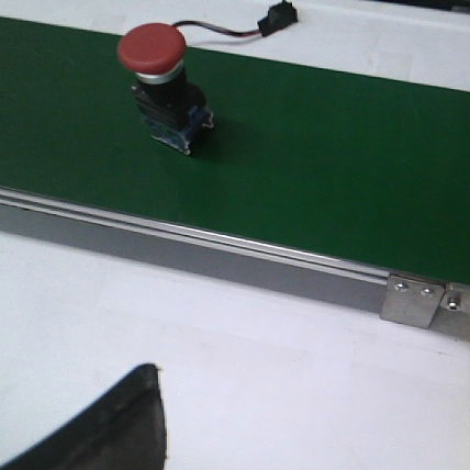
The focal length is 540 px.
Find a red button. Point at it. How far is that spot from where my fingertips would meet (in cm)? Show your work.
Where the fingertips would meet: at (326, 399), depth ≈ 11.7 cm
Red button: at (152, 48), depth ≈ 29.8 cm
Ahead = object depth − fingertip depth = 29.8 − 11.7 = 18.1 cm
Right of the fingertips ≈ -9.1 cm
Down from the fingertips ≈ -14.2 cm
Total distance = √(ahead² + right² + down²) = √(18.1² + (-9.1)² + (-14.2)²) = 24.7 cm
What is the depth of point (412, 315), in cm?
35.5
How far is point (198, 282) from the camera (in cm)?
39.2
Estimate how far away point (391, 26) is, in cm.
51.2
